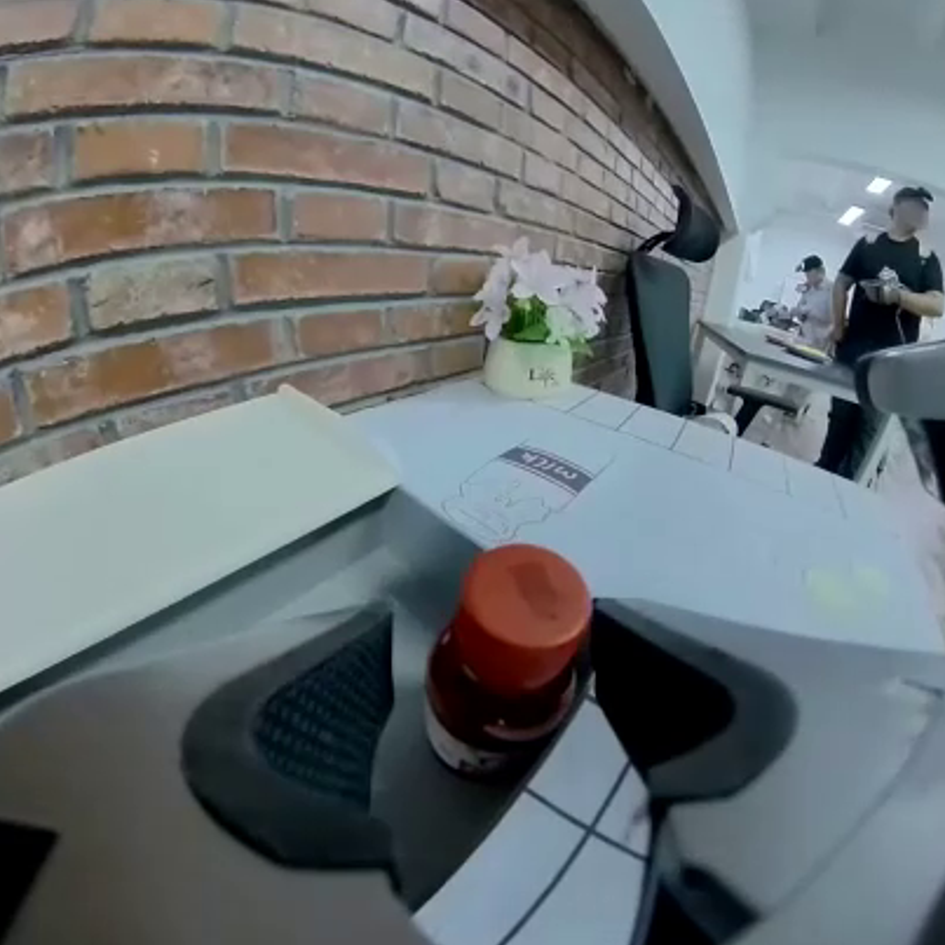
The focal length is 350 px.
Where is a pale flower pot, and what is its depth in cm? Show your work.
Position in the image: (517, 371)
Edges: (486, 365), (570, 375)
Size in the image = √((570 - 486)² + (375 - 365)²) = 85 px
Physical size ≈ 11.8 cm
Depth = focal length · physical size / size in the image = 350 · 11.8 / 85 = 48.6 cm
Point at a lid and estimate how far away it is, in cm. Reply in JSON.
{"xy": [526, 608], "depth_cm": 8.3}
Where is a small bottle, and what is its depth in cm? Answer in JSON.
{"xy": [500, 676], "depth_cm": 8.1}
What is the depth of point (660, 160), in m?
0.879
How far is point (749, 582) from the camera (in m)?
0.207
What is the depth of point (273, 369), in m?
0.319
